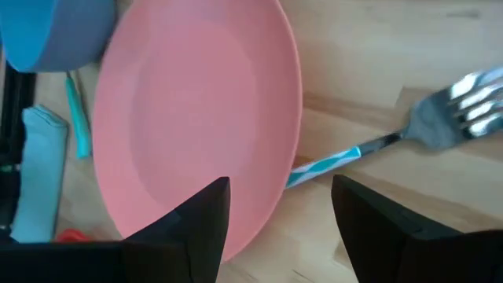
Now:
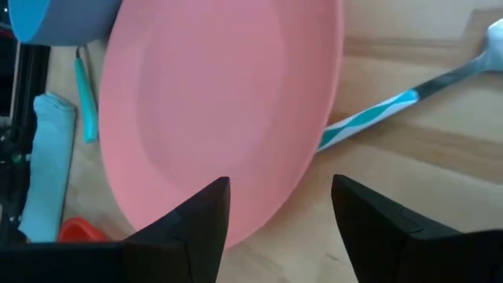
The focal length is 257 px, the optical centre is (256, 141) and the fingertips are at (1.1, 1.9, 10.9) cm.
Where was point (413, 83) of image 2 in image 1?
[360, 140]
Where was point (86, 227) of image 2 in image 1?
[80, 238]
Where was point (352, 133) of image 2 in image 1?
[313, 176]
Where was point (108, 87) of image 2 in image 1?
[101, 108]
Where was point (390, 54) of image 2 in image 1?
[341, 112]
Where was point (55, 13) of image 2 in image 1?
[52, 46]
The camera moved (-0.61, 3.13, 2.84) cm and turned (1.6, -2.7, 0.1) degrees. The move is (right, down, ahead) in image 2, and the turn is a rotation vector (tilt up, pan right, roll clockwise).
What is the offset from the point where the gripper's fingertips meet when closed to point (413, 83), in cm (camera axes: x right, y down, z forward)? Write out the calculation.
In image 1: (360, 140)
Lens distortion: small
Without the rotation = (360, 140) rotated by (-1.6, 2.7, -0.1) degrees = (374, 147)
Disparity in y = 147 - 83 = 64 px
Pixels from centre = 147 - 141 = 6 px
Depth = (focal length * move down - pixels from centre * move ahead) / disparity = (257 * 3.13 - 6 * 2.84) / 64 = (804.41 - 17.04) / 64 = 787.37 / 64 = 12.3 cm
Right of the camera = (x - centre x) * depth / focal length = (413 - 256) * 12.3 / 257 = 7.5 cm
Down from the camera = (y - centre y) * depth / focal length = (83 - 141) * 12.3 / 257 = -2.8 cm
Offset = (right, down, depth) - fingertips = (7.5, -2.8, 12.3) - (1.1, 1.9, 10.9) = (6.4, -4.7, 1.4) cm
Is that point where the fingertips would close? no
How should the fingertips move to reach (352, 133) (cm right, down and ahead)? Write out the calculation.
In image 1: (313, 176)
Lens distortion: small
Without the rotation = (313, 176) rotated by (-1.6, 2.7, -0.1) degrees = (326, 184)
Disparity in y = 184 - 133 = 51 px
Pixels from centre = 184 - 141 = 43 px
Depth = (focal length * move down - pixels from centre * move ahead) / disparity = (257 * 3.13 - 43 * 2.84) / 51 = (804.41 - 122.12) / 51 = 682.29 / 51 = 13.4 cm
Right of the camera = (x - centre x) * depth / focal length = (352 - 256) * 13.4 / 257 = 5.0 cm
Down from the camera = (y - centre y) * depth / focal length = (133 - 141) * 13.4 / 257 = -0.4 cm
Offset = (right, down, depth) - fingertips = (5.0, -0.4, 13.4) - (1.1, 1.9, 10.9) = (3.9, -2.3, 2.5) cm
Is that point where the fingertips would close? no
